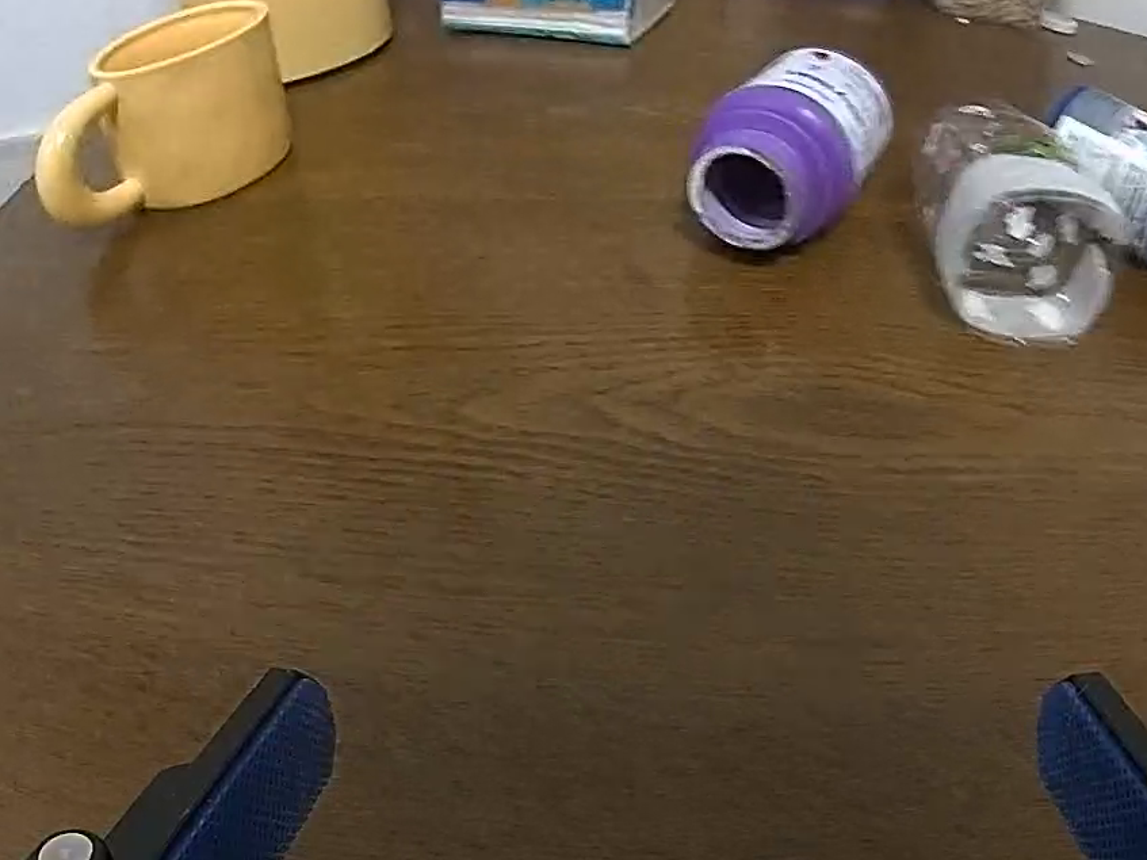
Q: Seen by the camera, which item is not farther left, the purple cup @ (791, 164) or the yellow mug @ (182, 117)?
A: the purple cup
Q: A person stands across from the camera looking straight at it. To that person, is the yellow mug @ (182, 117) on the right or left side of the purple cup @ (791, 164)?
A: right
